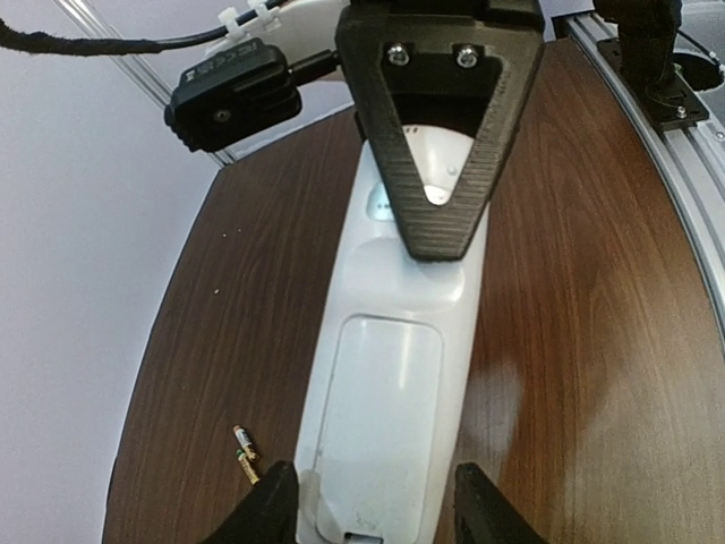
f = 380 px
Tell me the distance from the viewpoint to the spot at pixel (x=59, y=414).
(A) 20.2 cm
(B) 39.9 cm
B

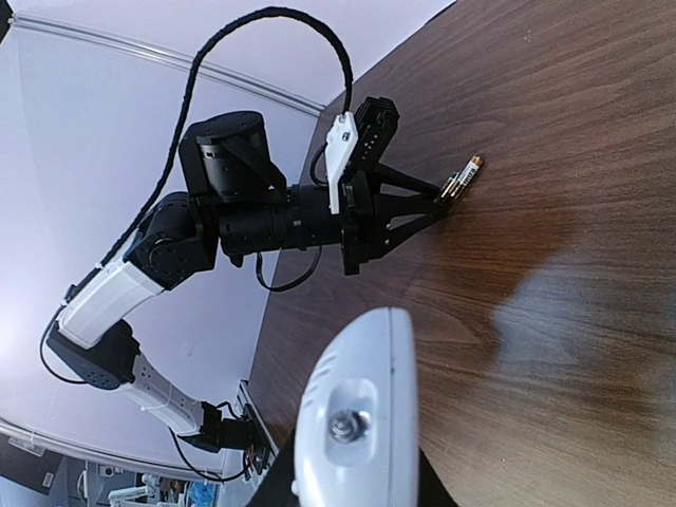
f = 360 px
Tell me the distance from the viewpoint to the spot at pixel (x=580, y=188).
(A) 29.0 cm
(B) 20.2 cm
B

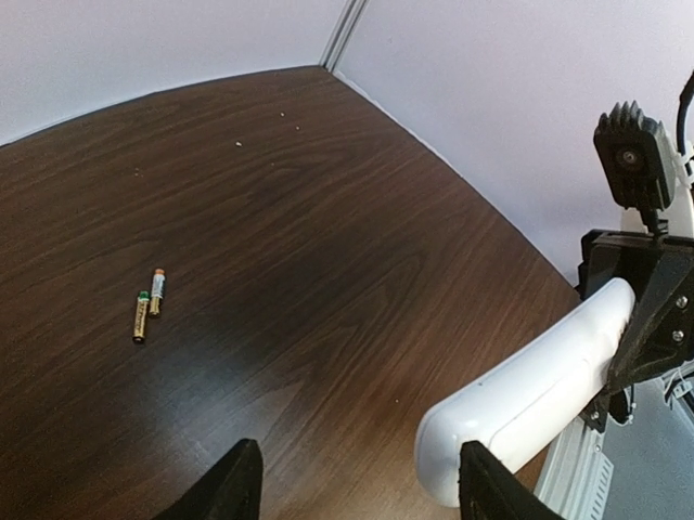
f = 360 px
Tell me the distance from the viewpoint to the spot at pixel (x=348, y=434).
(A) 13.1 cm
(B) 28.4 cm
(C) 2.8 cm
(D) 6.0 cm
B

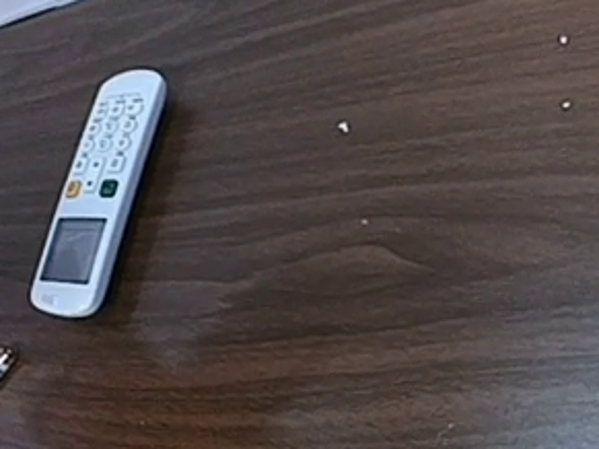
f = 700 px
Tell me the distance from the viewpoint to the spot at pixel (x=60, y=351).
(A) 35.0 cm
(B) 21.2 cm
A

